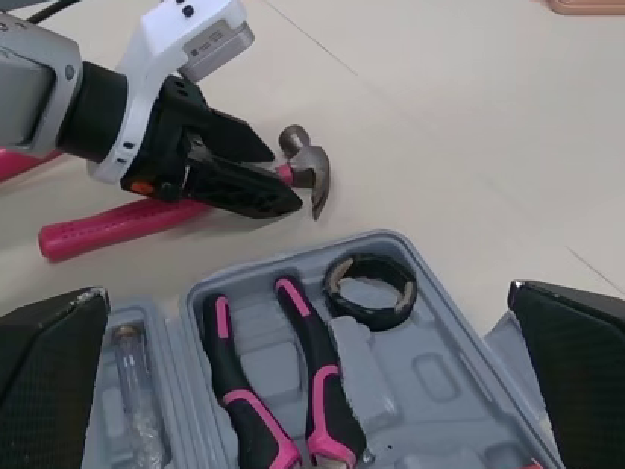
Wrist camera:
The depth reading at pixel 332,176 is 0.37 m.
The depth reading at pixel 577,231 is 0.33 m.
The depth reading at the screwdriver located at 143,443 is 0.23 m.
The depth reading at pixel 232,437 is 0.23 m.
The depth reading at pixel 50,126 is 0.28 m.
